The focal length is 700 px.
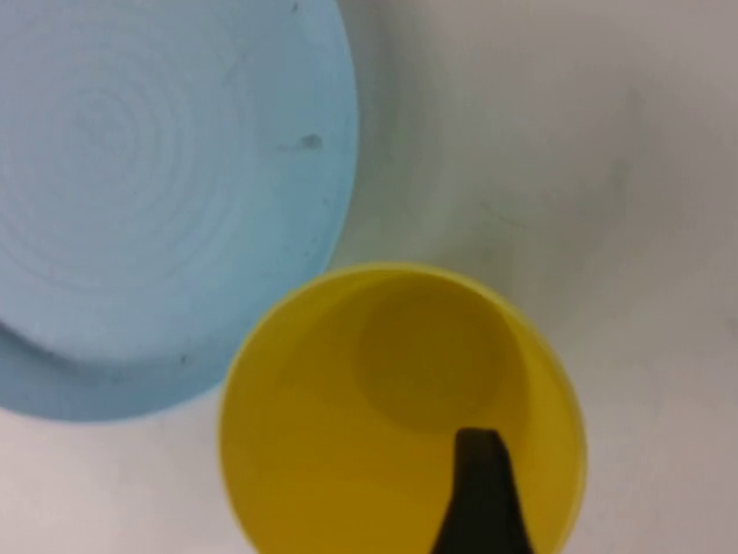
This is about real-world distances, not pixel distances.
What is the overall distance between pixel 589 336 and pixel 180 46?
6.53 inches

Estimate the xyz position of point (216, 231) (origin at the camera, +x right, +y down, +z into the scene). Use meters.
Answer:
(-0.053, -0.016, 0.243)

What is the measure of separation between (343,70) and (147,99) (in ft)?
0.230

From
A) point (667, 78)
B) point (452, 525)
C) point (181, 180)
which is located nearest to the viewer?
point (452, 525)

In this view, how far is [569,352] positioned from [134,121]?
16.7cm

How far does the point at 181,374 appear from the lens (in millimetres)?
245

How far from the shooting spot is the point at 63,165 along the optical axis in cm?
24.7

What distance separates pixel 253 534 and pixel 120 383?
114 mm

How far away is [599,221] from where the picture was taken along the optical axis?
22.9 centimetres

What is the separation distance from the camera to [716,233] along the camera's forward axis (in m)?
0.224

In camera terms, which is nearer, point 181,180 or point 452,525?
point 452,525

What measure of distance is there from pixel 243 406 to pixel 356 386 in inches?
2.52

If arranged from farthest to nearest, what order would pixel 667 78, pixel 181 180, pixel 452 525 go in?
1. pixel 181 180
2. pixel 667 78
3. pixel 452 525

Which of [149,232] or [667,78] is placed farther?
[149,232]

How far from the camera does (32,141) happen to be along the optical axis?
247 mm

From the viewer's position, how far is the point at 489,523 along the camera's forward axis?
8.5 centimetres

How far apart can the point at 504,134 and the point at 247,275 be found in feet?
0.321

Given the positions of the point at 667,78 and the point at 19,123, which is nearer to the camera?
the point at 667,78

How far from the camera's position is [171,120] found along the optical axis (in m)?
0.240

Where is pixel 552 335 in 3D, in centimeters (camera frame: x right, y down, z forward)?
(6.1, 2.0, 23.6)

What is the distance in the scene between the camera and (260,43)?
0.752 feet

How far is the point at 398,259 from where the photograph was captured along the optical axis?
9.47 inches

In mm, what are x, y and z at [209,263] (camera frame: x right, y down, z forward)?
(-56, -5, 245)
